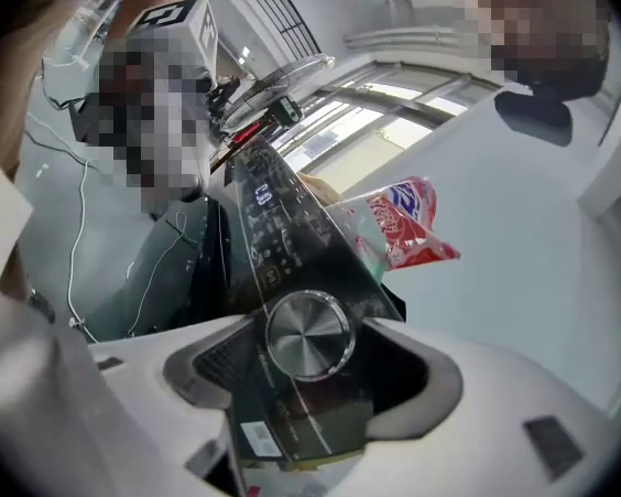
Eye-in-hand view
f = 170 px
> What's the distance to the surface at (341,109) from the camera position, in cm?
224.3 centimeters.
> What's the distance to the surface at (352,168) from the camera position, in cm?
167.9 centimeters.
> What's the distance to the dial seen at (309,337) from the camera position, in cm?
9.9 centimeters.
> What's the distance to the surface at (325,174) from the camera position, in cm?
184.5 centimeters.
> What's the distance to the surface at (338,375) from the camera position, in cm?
9.3 centimeters.
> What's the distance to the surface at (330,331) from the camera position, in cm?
9.8 centimeters.
